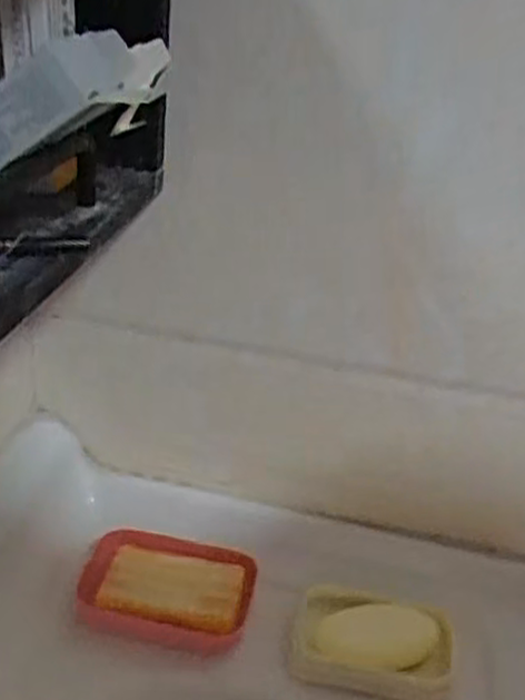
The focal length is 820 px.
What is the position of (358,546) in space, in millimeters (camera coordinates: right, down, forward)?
(80, 163, 676)

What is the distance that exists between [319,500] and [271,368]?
12.3 cm

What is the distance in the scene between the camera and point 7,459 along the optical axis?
638mm

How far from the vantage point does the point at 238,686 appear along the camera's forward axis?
57.3cm

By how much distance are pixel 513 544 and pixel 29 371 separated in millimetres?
416

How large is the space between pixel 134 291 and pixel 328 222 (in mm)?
165

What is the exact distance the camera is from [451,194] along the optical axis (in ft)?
1.80

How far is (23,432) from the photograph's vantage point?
0.66 m

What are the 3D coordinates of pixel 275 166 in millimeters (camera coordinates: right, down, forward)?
(8, -118, 546)

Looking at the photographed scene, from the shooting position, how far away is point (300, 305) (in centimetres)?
62.2

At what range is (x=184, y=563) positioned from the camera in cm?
64.0

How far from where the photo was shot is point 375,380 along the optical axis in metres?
0.63

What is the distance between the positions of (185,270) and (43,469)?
0.20 meters

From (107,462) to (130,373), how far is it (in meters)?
0.09

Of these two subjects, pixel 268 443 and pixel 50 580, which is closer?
pixel 50 580

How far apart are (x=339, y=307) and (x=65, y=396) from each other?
24.3 cm

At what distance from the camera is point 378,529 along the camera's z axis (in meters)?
0.68

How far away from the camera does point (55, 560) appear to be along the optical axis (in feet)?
2.04

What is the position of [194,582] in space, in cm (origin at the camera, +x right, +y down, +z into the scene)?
(-5.3, 17.9, 62.1)

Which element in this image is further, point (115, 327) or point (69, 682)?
point (115, 327)
